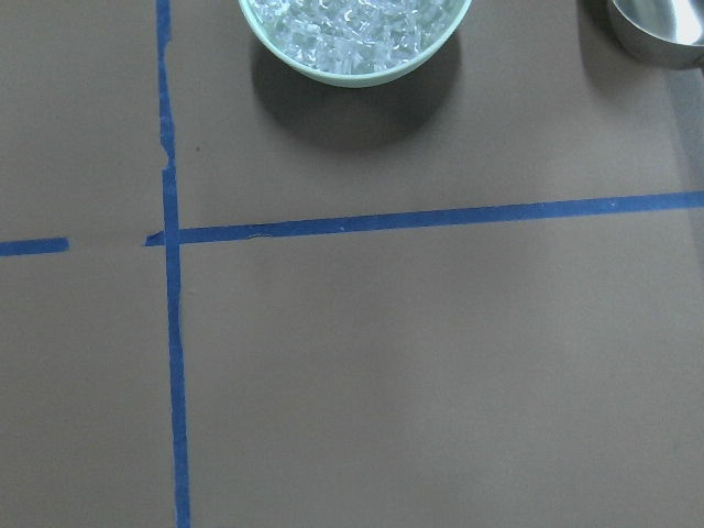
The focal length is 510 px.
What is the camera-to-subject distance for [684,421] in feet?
1.017

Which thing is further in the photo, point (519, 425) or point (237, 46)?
point (237, 46)

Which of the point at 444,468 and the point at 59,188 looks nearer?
the point at 444,468

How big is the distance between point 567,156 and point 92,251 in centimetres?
31.6

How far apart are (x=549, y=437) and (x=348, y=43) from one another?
27.0cm

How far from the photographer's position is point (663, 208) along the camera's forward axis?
315 millimetres

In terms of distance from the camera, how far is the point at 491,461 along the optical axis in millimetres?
318

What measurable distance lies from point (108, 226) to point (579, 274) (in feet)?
1.012

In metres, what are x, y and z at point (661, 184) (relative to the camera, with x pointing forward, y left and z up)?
(0.316, -0.192, 0.049)

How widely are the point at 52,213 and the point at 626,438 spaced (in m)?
0.400

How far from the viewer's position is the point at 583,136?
1.051 feet

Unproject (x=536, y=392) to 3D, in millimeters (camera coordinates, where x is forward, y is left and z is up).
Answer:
(317, -114, -81)

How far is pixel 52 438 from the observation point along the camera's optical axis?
34.1 cm

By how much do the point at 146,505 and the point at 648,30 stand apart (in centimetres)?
43.6

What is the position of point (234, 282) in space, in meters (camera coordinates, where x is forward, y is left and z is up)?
(0.334, 0.078, -0.013)

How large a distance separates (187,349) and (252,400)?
2.16 inches

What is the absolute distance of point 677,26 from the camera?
30.6cm

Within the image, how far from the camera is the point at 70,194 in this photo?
0.345m

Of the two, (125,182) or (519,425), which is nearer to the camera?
(519,425)

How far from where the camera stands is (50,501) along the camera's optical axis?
339 millimetres

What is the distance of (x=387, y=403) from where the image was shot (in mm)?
324
